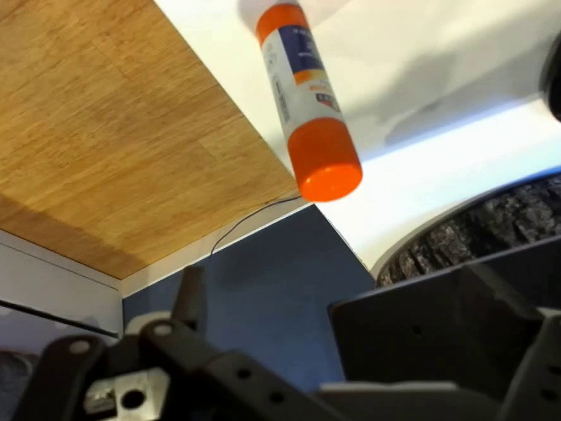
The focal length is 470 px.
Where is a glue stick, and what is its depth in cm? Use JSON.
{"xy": [322, 153], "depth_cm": 18.9}
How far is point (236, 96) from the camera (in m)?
0.282
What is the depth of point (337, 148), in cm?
19.0
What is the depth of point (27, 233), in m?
1.610
